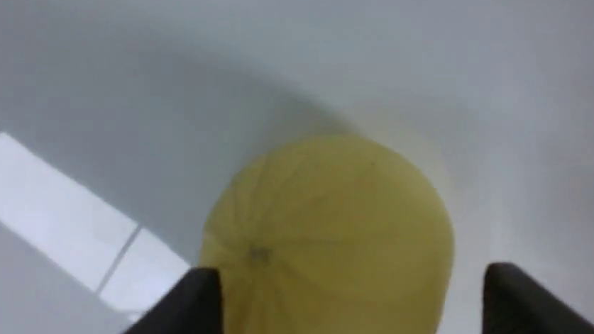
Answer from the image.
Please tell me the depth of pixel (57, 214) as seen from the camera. I'd say 17.2 centimetres.
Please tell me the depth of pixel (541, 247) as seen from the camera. I'd say 14.4 centimetres.
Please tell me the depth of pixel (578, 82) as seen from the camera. I'd say 13.3 centimetres.
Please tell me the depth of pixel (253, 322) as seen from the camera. I'd say 12.8 centimetres.
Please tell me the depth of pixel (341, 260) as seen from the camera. I'd say 12.1 centimetres.
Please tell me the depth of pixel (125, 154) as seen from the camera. I'd say 16.4 centimetres.
